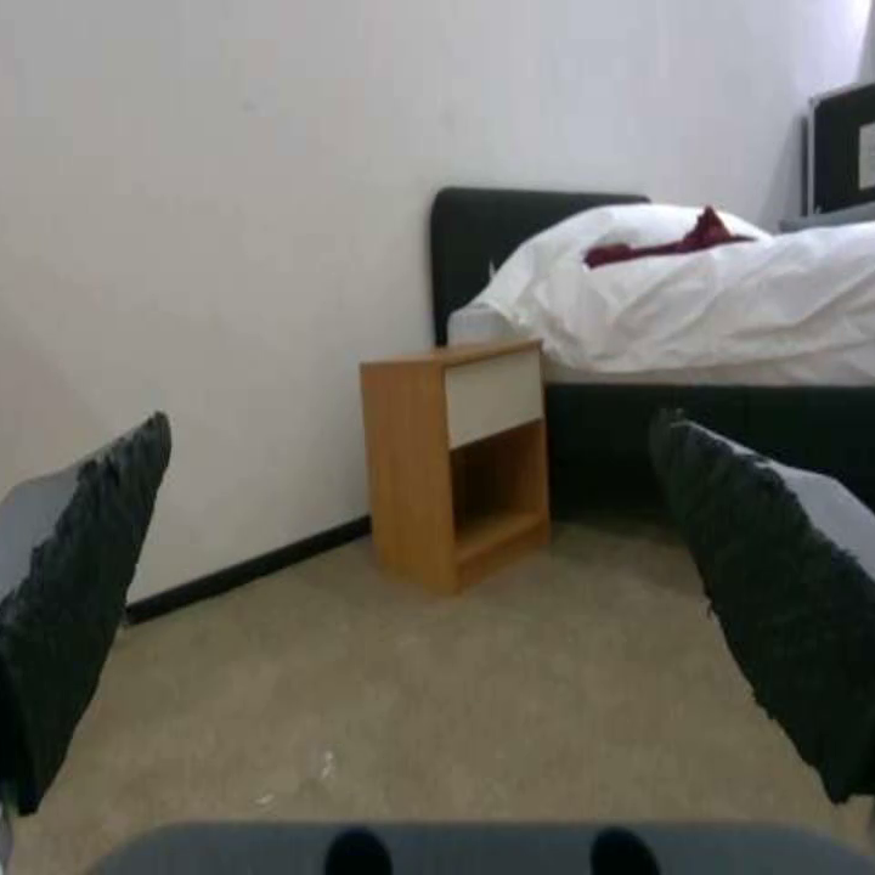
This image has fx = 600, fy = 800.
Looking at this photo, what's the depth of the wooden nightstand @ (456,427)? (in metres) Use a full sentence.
Measured from the camera, the wooden nightstand @ (456,427) is 1.354 m away.
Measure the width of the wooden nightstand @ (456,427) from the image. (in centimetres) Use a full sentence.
The real-world width of the wooden nightstand @ (456,427) is close to 47.1 cm.
